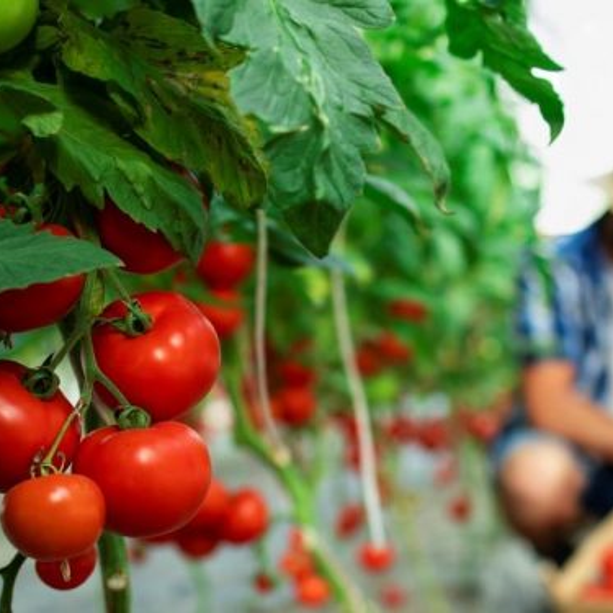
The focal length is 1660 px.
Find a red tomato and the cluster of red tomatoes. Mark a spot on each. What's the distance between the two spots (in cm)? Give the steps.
Red tomato: at (4, 425), depth ≈ 91.2 cm
Cluster of red tomatoes: at (107, 458), depth ≈ 92.4 cm
Gap across the image ≈ 5.8 cm
Depth gap = 92.4 - 91.2 = 1.2 cm
Distance = sqrt(gap across the image^2 + depth gap^2) = sqrt(5.8^2 + 1.2^2) = 5.9 cm
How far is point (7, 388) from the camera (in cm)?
92.1
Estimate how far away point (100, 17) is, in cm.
94.4
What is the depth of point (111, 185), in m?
0.92
